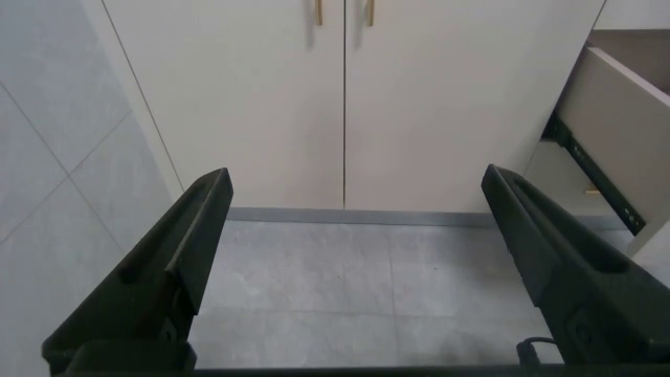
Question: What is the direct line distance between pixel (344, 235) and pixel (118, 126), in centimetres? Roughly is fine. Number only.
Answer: 62

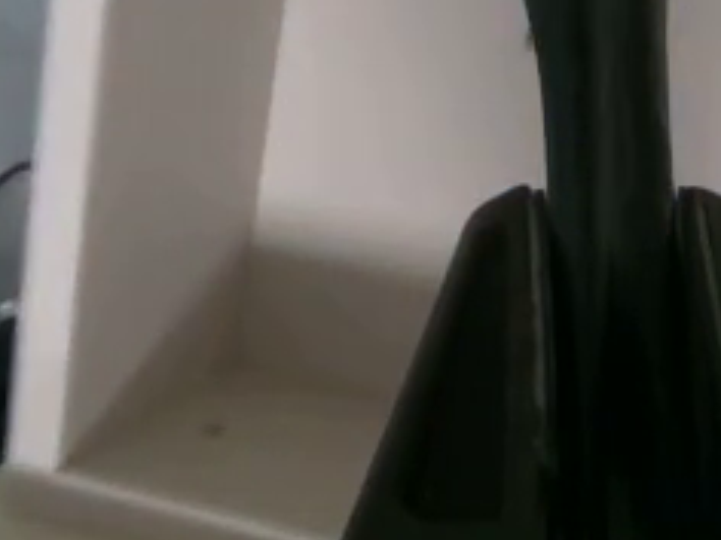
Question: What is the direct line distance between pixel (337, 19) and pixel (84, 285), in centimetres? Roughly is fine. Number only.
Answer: 17

